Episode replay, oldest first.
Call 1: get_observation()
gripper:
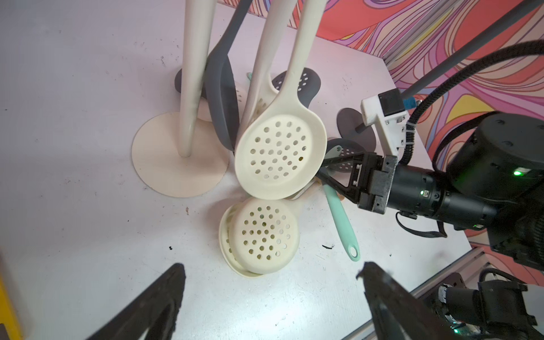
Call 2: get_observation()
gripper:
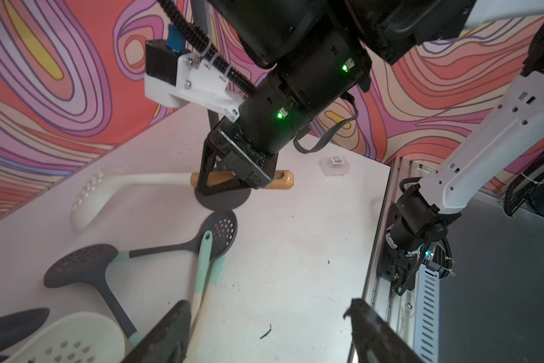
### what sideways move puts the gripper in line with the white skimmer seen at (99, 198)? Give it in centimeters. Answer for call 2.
23 cm left

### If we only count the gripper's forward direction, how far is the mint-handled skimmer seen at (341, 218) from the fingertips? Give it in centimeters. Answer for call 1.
15 cm

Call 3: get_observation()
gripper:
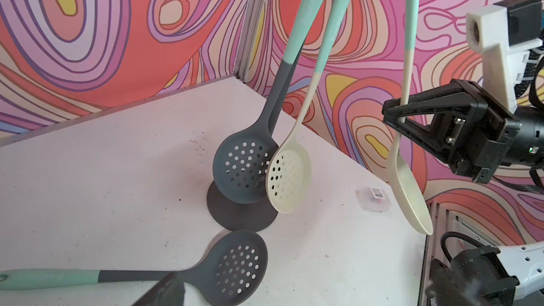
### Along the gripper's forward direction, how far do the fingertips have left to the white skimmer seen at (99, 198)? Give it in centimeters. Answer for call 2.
19 cm

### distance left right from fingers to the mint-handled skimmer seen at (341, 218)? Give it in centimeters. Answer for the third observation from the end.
10 cm right

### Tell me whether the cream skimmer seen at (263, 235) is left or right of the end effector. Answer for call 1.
left

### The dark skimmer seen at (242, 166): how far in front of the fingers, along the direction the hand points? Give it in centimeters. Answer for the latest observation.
28 cm

